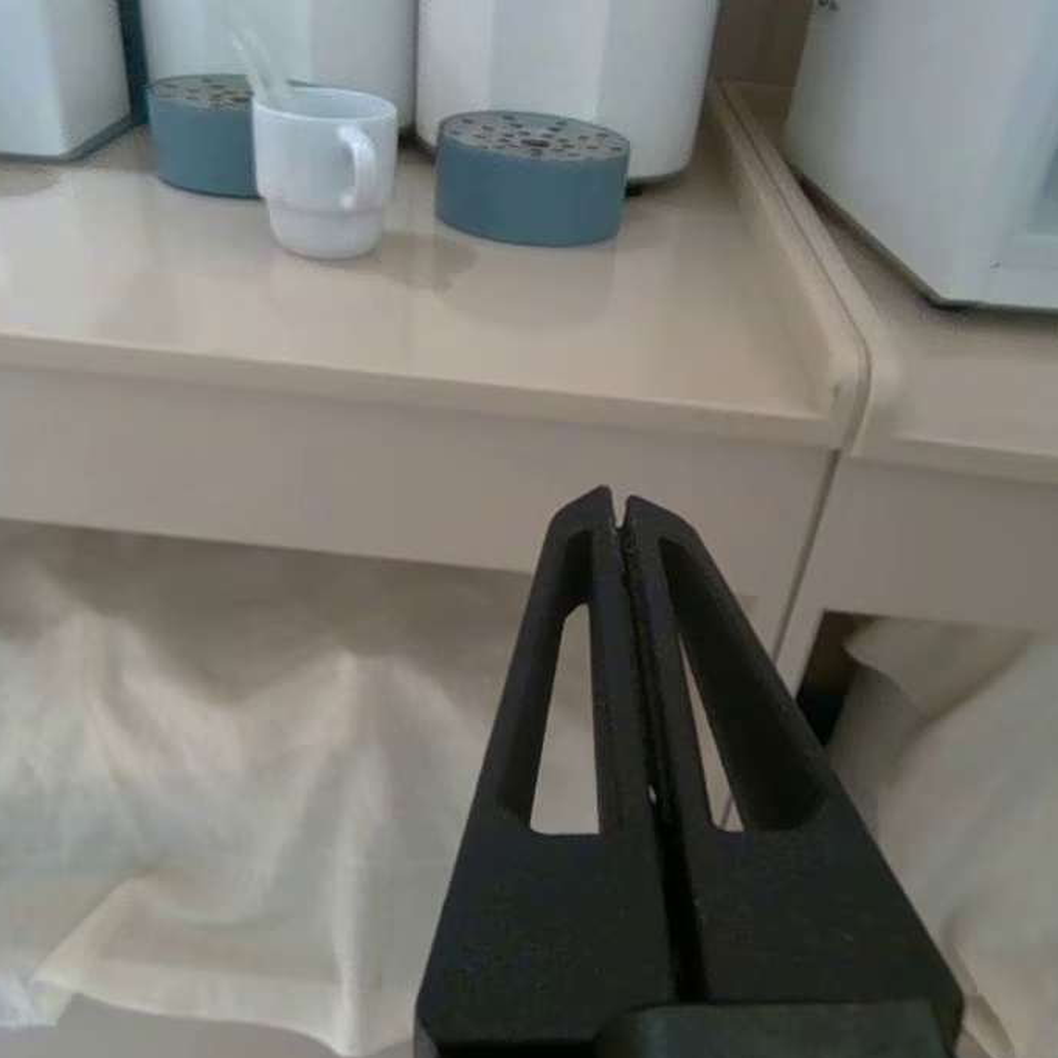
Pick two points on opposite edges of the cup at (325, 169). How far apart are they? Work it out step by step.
Physical span: about 9.6 cm
Opposite edges: (325, 87), (325, 258)
Span in pixels = 258 - 87 = 171 px
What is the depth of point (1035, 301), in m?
0.552
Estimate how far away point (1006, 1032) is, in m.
0.732
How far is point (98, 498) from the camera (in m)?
0.495
